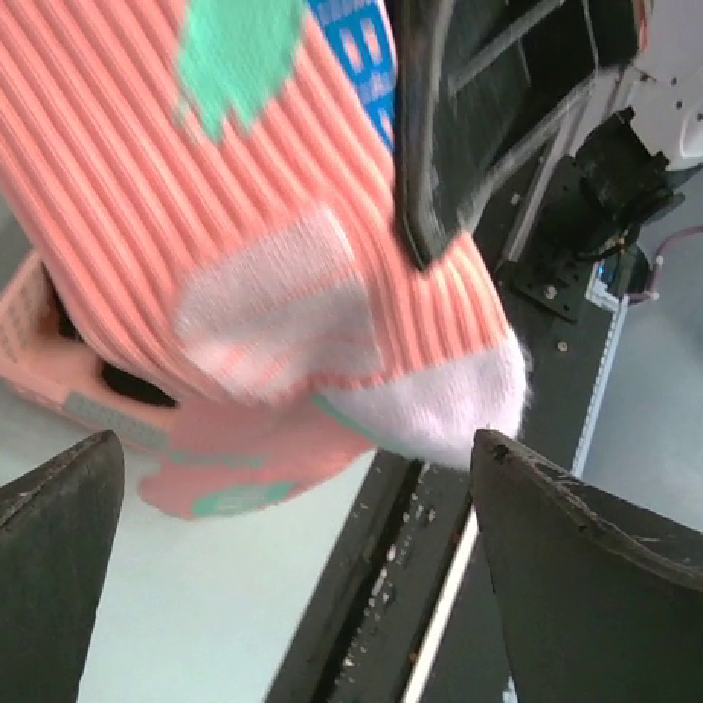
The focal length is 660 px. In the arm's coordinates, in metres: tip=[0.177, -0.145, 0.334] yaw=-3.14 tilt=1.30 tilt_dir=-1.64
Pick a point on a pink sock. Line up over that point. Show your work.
Pink sock: at (243, 288)
Spot straight below the gripper: (179, 585)
Offset right in the picture ≈ -0.018 m, after correcting for the viewing angle (in raw pixels, the point is right of the landing spot)
Offset up in the picture ≈ 0.021 m
Picture right, in the arm's axes = (cos(yaw), sin(yaw)) = (cos(-3.14), sin(-3.14)) = (-1.000, -0.002)
Picture up, in the arm's axes = (-sin(yaw), cos(yaw)) = (0.002, -1.000)
Move = offset right × picture right + offset up × picture up = -0.018 × (-1.000, -0.002) + 0.021 × (0.002, -1.000) = (0.018, -0.021) m
New position = tip + move = (0.177, -0.145) + (0.018, -0.021) = (0.195, -0.166) m
Distance to move = √(0.018² + (-0.021)²) = 0.028 m
Already lined up (within 0.02 m)? 0.028 ≥ 0.02, so no
